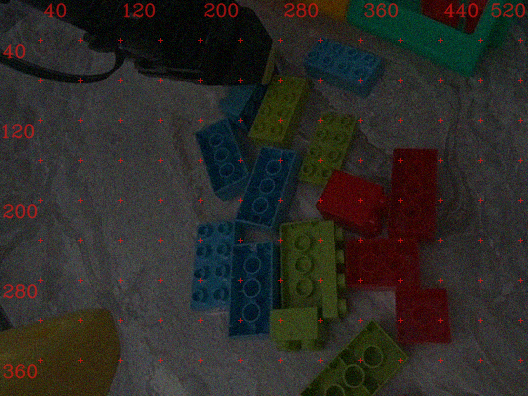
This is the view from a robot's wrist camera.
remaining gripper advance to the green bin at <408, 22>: 28.5 centimetres
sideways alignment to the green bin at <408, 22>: right by 6.9 centimetres
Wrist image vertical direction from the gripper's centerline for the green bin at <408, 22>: up
